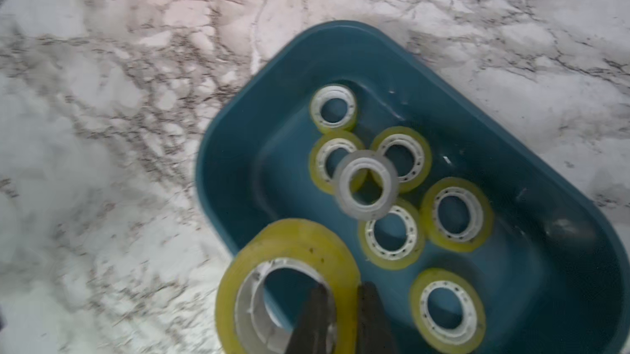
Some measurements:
Q: How much is the width of the tape roll at pixel 456,341 in centimeters? Answer in a sentence.
A: The tape roll at pixel 456,341 measures 4.5cm across.
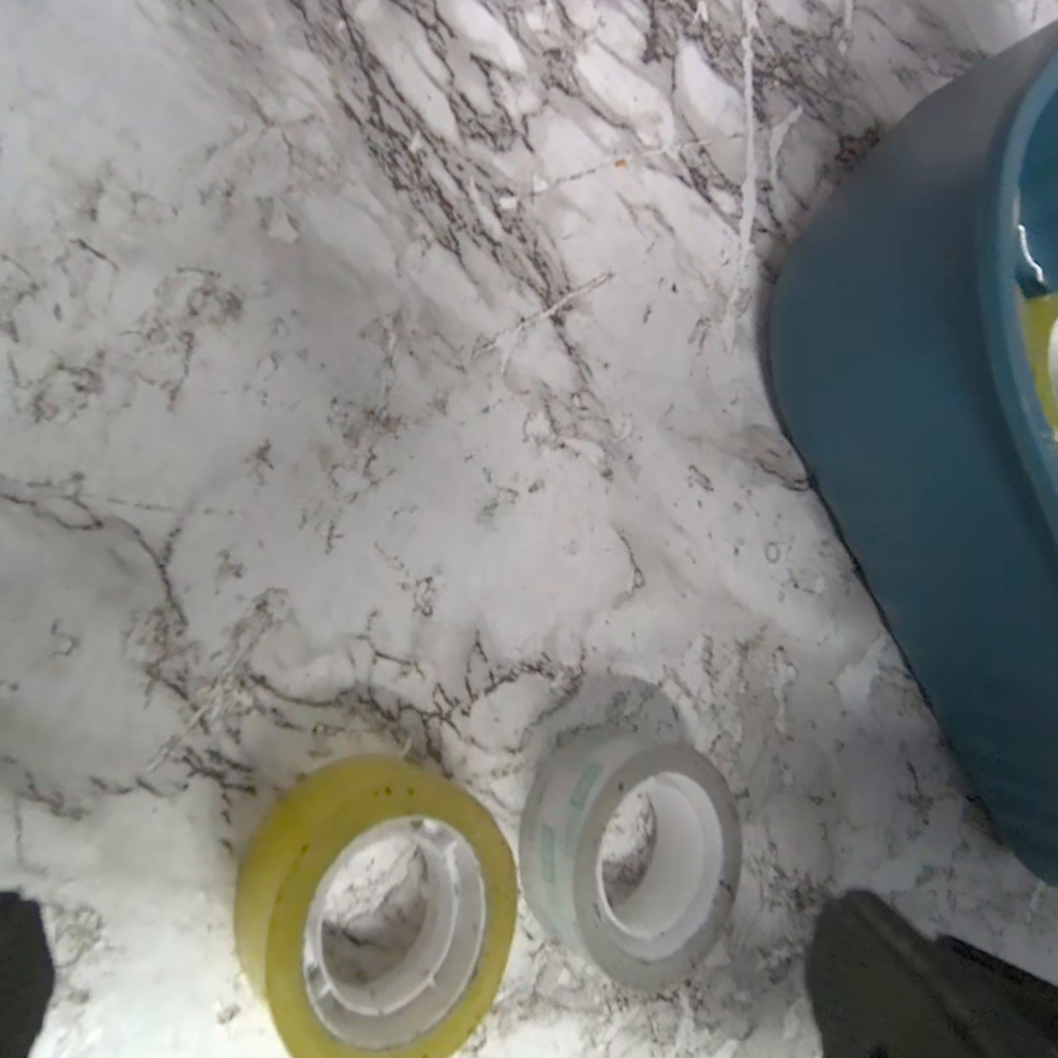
Q: How much is the width of the yellow roll at pixel 369,1033 in centimeters? Answer in a sentence.
A: The yellow roll at pixel 369,1033 measures 4.8cm across.
